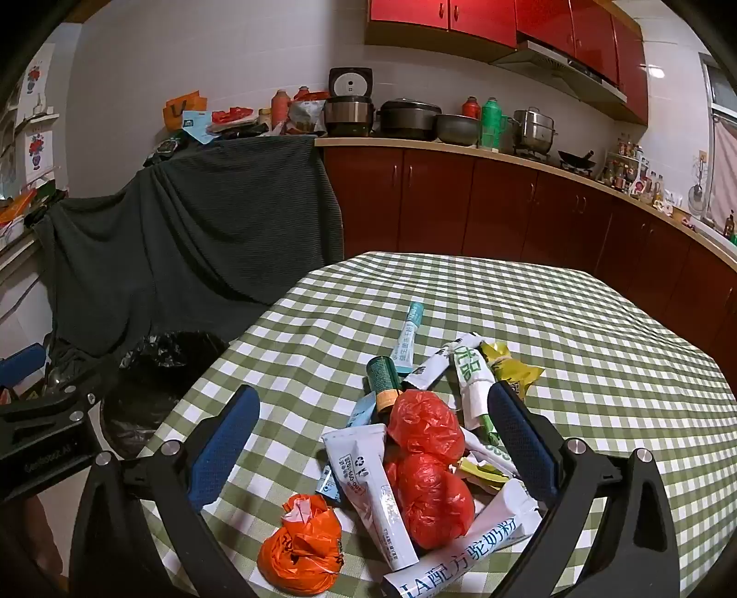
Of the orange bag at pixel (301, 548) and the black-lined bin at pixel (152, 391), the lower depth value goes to the orange bag.
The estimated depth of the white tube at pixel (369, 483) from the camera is 0.127 m.
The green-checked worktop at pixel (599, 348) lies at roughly 0.271 m from the camera.
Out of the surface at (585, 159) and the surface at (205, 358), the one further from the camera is the surface at (585, 159).
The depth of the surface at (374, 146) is 1.097 m.
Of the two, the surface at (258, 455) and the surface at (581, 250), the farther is the surface at (581, 250).
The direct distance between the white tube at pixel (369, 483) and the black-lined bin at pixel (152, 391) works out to 0.403 m.
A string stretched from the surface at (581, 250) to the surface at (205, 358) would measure 1.921 m.
